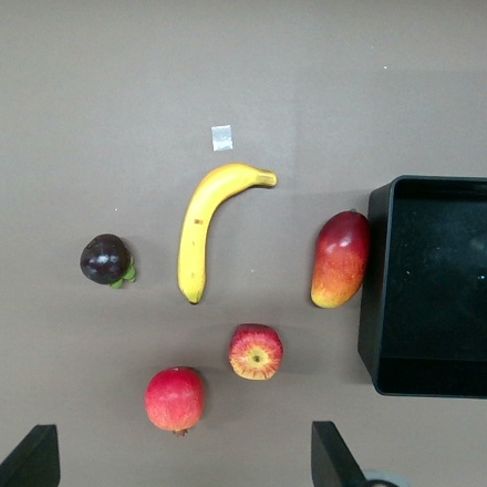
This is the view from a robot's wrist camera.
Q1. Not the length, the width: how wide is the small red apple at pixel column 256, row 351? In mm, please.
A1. 66 mm

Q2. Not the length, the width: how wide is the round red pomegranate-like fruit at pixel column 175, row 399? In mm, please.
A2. 75 mm

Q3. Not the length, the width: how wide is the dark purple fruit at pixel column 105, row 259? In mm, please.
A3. 59 mm

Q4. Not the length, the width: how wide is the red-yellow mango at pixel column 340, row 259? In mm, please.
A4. 60 mm

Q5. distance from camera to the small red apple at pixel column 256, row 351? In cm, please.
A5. 51.5 cm

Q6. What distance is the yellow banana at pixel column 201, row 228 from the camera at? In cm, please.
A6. 51.8 cm

